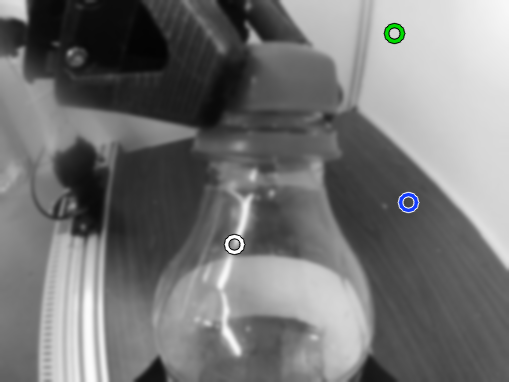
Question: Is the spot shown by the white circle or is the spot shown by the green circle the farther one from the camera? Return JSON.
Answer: {"estimate": "spot shown by the green circle"}

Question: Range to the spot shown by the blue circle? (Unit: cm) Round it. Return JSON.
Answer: {"estimate_cm": 50}

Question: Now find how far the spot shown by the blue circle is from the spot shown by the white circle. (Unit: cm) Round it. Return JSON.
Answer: {"estimate_cm": 54}

